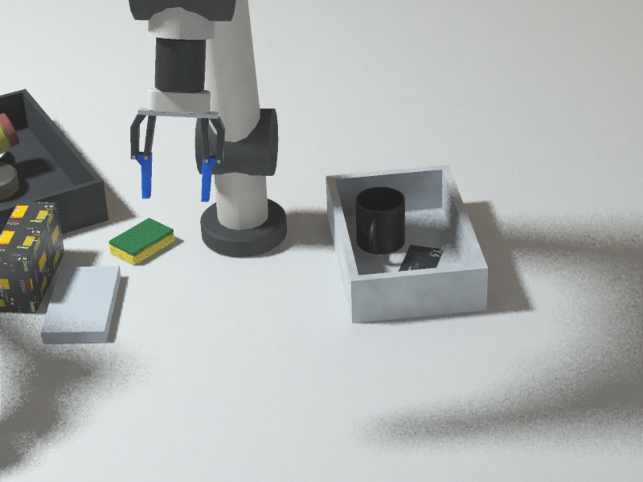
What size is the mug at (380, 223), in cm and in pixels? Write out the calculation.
Real size ≈ 10.9 cm
Endpoints: (380, 186), (380, 254)
Apparent size = 254 - 186 = 68 px
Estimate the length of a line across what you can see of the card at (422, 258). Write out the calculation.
Real size ≈ 5.5 cm
Endpoints: (404, 258), (440, 258)
Apparent size = 440 - 404 = 36 px
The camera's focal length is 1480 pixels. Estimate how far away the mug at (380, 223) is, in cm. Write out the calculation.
Depth = focal length * real size / apparent size = 1480 * 10.9 / 68 = 237.2 cm
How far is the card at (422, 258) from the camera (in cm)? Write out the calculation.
Depth = focal length * real size / apparent size = 1480 * 5.5 / 36 = 226.1 cm
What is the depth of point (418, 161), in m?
2.545
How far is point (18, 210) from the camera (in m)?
2.275
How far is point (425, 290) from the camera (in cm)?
214.4
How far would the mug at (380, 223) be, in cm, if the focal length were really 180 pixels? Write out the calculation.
Depth = focal length * real size / apparent size = 180 * 10.9 / 68 = 28.9 cm
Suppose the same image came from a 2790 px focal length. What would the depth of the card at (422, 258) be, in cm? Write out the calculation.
Depth = focal length * real size / apparent size = 2790 * 5.5 / 36 = 426.2 cm
